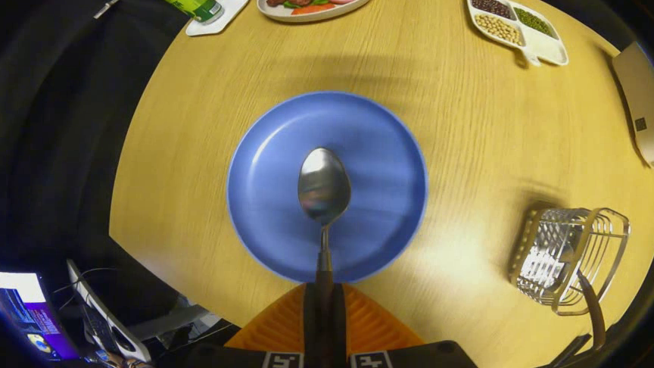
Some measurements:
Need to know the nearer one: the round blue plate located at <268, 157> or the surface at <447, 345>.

surface at <447, 345>

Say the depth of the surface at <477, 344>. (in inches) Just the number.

7.5

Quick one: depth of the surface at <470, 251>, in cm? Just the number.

21.2

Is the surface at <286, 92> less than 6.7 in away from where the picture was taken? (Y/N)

N

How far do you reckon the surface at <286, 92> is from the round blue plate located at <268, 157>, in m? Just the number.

0.100

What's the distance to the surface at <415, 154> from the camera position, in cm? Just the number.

21.7

